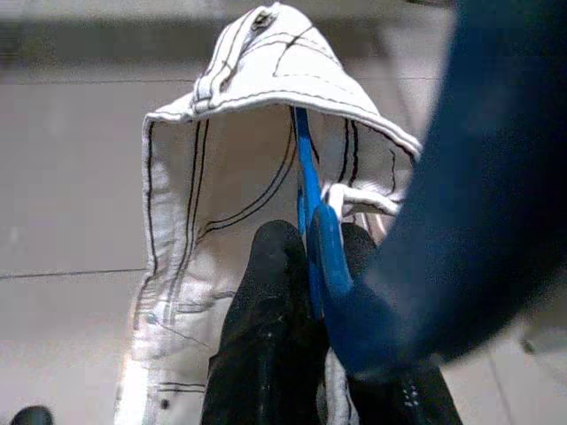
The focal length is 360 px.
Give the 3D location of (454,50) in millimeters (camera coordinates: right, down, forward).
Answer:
(29, -27, 61)

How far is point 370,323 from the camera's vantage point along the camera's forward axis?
0.218ft

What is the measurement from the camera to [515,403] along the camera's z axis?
0.637m

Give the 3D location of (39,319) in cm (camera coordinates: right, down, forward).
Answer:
(-44.8, 20.3, 65.2)

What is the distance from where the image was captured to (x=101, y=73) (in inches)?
37.13

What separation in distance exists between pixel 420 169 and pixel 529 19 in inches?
0.98

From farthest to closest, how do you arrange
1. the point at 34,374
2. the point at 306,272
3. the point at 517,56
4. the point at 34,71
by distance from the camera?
the point at 34,71, the point at 34,374, the point at 306,272, the point at 517,56

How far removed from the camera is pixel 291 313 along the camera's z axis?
0.068 meters

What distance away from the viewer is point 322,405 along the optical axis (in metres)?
0.071

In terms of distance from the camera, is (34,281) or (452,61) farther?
(34,281)

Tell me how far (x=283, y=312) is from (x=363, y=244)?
0.077 ft

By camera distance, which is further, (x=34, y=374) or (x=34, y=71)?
(x=34, y=71)

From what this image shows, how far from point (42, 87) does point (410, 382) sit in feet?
3.678

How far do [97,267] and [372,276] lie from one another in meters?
0.750

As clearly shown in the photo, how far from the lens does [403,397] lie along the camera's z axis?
6.2 centimetres

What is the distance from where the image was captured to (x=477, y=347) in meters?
0.064

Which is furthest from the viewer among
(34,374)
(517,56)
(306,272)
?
(34,374)

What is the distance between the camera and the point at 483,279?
57 mm

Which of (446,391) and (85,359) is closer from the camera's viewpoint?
(446,391)

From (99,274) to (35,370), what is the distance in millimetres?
183

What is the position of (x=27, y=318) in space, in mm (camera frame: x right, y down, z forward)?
(-470, 202, 652)

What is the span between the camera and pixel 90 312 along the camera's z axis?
0.662 meters

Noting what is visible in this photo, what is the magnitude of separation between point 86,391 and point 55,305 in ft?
0.565
